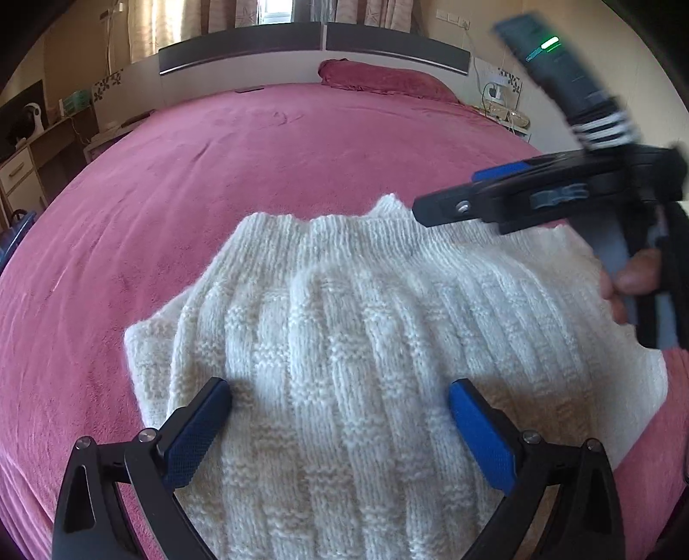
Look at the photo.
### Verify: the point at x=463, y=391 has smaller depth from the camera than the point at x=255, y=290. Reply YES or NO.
YES

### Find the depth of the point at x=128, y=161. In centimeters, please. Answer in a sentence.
In camera coordinates, the point at x=128, y=161 has a depth of 33.6 cm.

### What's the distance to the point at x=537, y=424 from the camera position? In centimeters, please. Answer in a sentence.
By my estimate, the point at x=537, y=424 is 10.4 cm from the camera.

